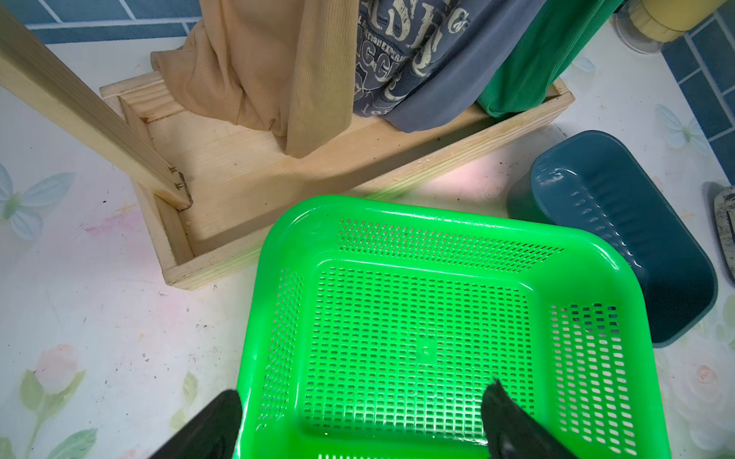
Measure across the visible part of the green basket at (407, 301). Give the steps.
True span ≈ 36.4 cm
Edge pixels: (247, 327), (648, 327)
Span in pixels = 648 - 247 = 401 px
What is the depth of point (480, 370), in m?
0.310
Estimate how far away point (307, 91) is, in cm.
20.2
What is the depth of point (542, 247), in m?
0.274
